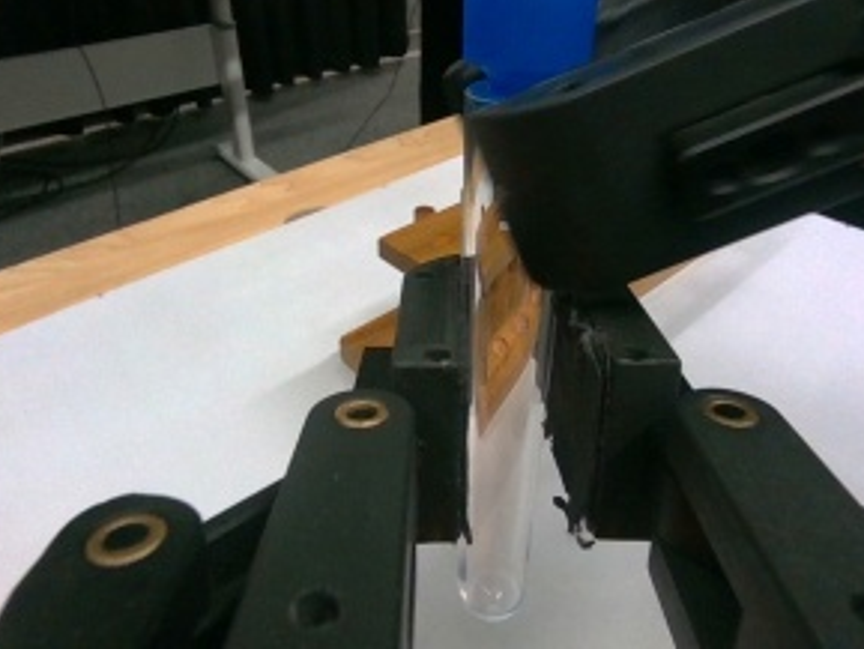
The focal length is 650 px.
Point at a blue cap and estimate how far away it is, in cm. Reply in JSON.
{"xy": [530, 1], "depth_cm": 6.7}
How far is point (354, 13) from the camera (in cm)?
244.5
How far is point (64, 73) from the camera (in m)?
1.485
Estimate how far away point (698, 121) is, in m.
0.067
